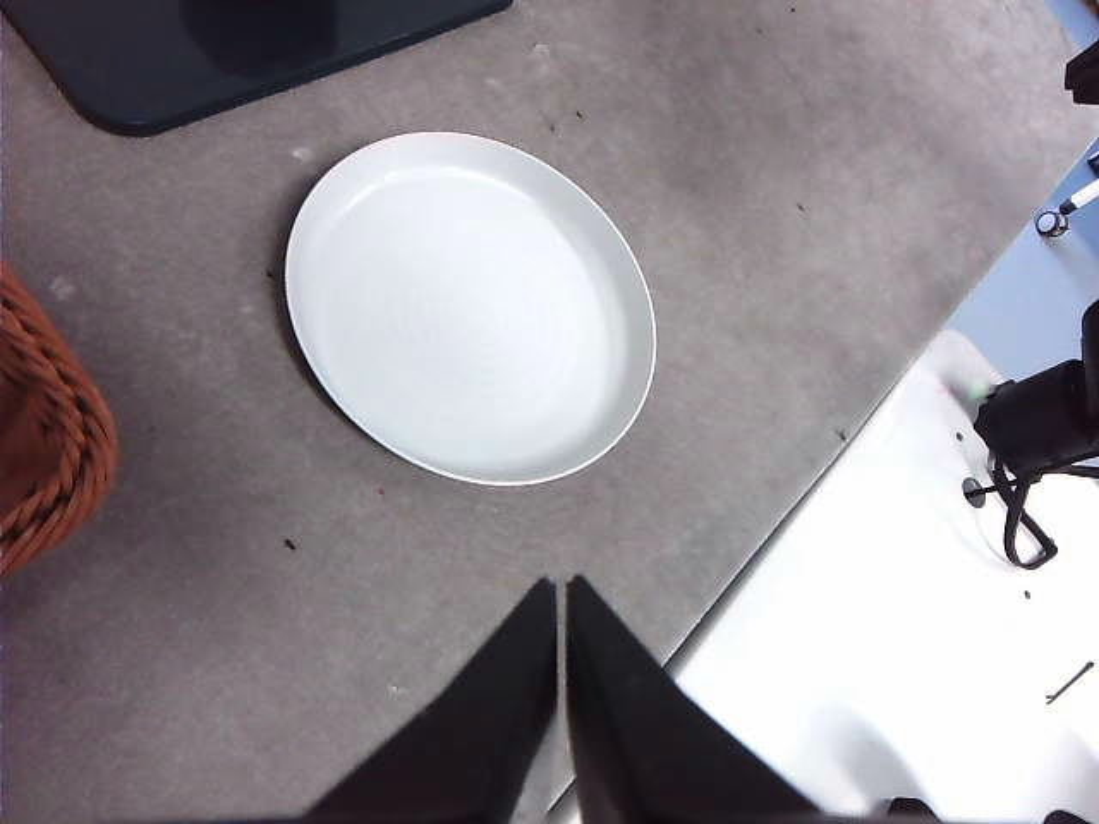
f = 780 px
Width of the plate please. Measure in cm. Round it. Return JSON.
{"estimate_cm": 19}
At what distance from the camera does the plate appear? Measure in cm. Round it. Return JSON.
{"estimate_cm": 39}
